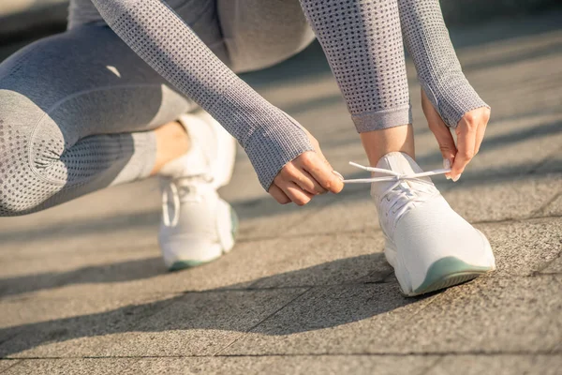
Width of the white sneaker located at (198,196) please.
a) 0.2 ft b) 0.3 ft c) 0.5 ft d) 0.9 ft
b
nearer the camera? the white sneaker located at (198,196) or the shoe sole located at (437,272)
a) the shoe sole b) the white sneaker
a
